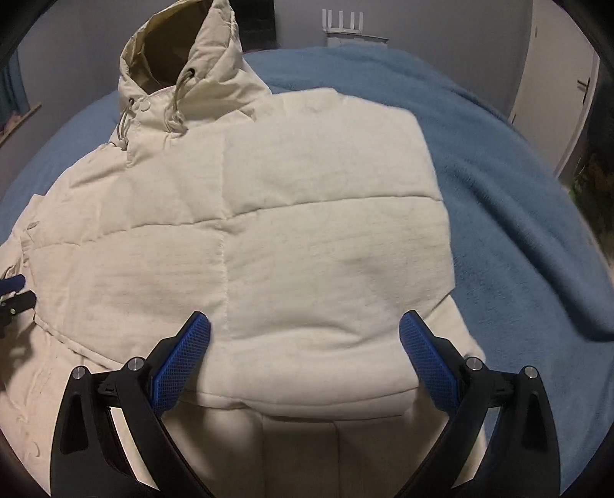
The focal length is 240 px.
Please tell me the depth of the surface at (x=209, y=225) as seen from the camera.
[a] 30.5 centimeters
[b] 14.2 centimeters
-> [b] 14.2 centimeters
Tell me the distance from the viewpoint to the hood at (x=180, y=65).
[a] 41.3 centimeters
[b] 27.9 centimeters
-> [b] 27.9 centimeters
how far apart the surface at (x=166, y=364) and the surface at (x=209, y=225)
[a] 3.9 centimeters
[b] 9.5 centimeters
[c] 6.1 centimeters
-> [b] 9.5 centimeters
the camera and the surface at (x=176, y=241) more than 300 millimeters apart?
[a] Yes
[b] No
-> [b] No
